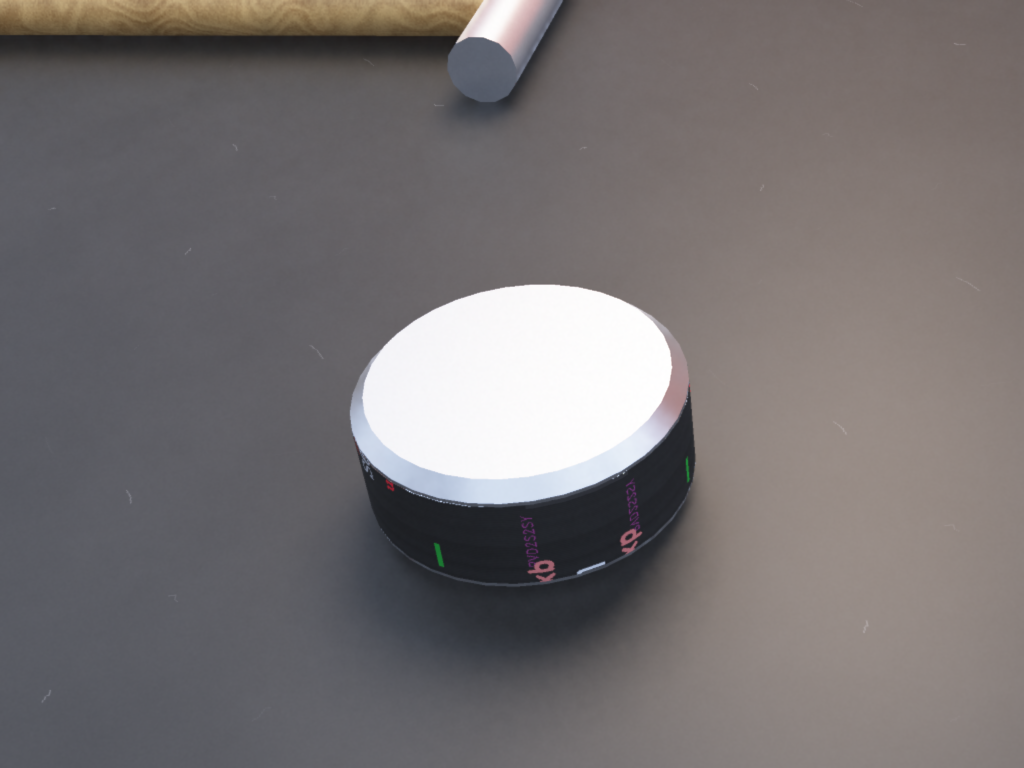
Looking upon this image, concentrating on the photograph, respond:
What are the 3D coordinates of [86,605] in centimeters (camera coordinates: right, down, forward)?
(-10.7, 5.6, 38.3)

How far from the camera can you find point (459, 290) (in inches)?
18.56

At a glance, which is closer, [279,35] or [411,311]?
[411,311]

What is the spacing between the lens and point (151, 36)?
25.82 inches

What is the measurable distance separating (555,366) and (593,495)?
0.04 meters

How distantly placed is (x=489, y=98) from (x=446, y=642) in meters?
0.27

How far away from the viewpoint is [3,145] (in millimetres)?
593

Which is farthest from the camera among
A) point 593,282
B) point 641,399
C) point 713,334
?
point 593,282

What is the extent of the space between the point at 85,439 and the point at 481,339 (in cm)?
12.7

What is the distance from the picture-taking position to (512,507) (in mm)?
347

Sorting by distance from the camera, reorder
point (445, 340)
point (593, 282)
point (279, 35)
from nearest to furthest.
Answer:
1. point (445, 340)
2. point (593, 282)
3. point (279, 35)

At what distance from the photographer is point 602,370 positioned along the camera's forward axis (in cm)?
37.3

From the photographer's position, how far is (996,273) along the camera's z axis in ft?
1.45

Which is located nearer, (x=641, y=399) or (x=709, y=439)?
(x=641, y=399)

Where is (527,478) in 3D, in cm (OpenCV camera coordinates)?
(0.4, 2.2, 34.6)

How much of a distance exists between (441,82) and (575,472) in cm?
27.7

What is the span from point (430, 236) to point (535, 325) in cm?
11.7

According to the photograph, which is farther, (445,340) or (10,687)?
(445,340)

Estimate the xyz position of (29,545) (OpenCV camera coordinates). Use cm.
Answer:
(-12.8, 4.3, 40.4)

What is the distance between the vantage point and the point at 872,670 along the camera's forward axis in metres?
0.33

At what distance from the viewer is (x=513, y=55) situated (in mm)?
554

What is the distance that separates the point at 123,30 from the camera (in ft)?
2.12
